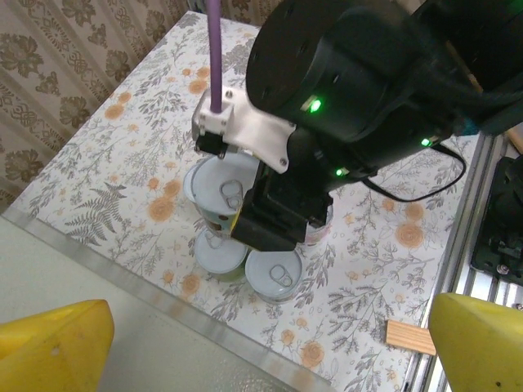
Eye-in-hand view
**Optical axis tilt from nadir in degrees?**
28°

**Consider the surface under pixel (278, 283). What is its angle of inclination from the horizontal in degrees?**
5°

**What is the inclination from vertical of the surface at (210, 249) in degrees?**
89°

